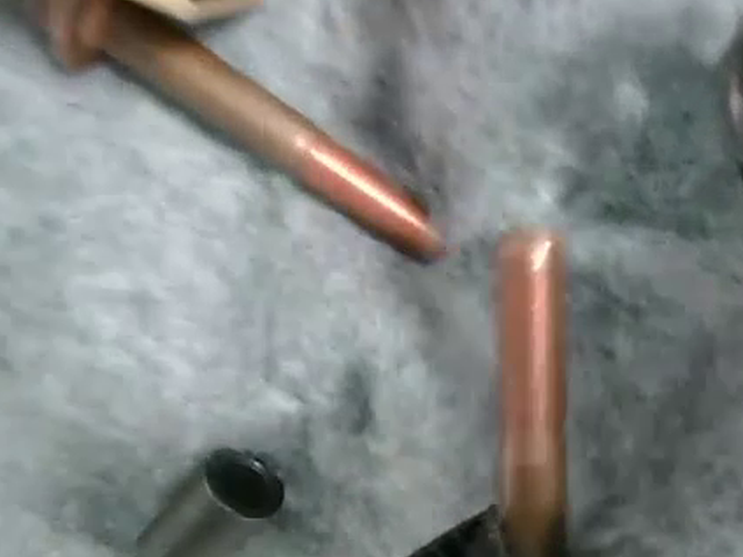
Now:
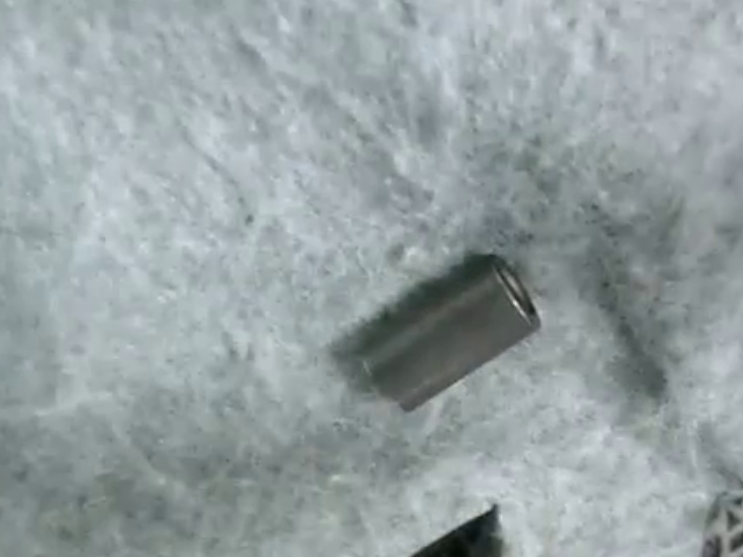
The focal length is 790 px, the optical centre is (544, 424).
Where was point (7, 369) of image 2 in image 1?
out of view
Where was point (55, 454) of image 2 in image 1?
out of view
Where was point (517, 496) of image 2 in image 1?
out of view
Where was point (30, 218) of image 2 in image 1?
out of view
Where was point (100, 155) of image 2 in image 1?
out of view
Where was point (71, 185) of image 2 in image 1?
out of view
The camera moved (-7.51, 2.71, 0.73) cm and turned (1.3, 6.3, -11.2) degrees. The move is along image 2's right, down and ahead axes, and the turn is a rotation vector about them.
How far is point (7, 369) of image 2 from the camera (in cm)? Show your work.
Same point in image 1: out of view, so can't triangulate
Depth ≈ 17.7 cm
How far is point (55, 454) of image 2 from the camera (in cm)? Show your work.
Same point in image 1: out of view, so can't triangulate
Depth ≈ 18.7 cm
